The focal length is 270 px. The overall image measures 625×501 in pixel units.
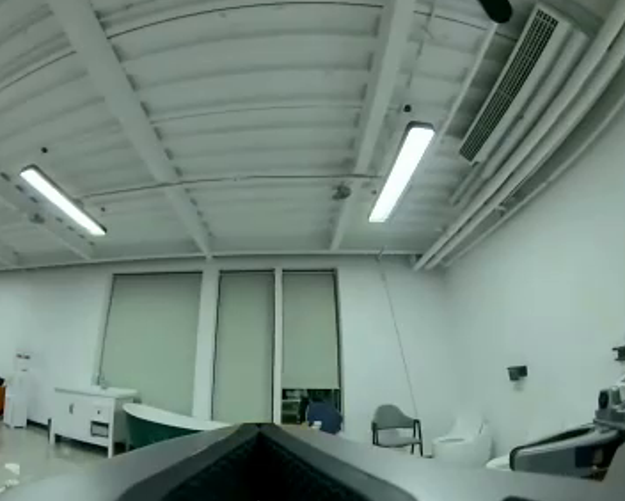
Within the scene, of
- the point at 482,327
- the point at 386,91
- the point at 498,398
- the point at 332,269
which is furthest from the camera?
the point at 332,269

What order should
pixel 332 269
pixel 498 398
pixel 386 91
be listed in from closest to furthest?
pixel 386 91 < pixel 498 398 < pixel 332 269

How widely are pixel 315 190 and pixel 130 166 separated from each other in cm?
186.2

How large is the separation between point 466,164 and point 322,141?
1.428 metres

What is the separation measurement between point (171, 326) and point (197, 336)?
0.490 metres

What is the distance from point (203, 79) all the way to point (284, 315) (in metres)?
2.870

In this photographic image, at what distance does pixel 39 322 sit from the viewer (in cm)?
286.5

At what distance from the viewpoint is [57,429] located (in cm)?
189.8

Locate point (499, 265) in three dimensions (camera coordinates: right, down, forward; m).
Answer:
(2.088, 0.110, 2.818)

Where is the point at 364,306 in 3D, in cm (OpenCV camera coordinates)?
(71.8, 74.0, 361.7)

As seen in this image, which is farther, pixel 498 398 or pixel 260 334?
pixel 260 334

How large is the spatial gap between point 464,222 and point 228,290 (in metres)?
3.054

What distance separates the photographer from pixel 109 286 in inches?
132.29

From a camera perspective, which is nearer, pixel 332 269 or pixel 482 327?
pixel 482 327

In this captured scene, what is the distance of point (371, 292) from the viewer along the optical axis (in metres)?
3.720

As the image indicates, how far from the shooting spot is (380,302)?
12.009 feet

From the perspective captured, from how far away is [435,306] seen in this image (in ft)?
12.182

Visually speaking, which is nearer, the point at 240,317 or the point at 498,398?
the point at 498,398

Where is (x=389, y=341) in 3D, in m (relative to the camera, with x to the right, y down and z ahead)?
(1.043, 1.170, 3.425)

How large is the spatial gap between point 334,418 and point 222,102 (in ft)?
10.555

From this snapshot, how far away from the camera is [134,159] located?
83.31 inches

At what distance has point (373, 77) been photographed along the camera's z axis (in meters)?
1.679

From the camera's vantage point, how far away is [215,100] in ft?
5.926
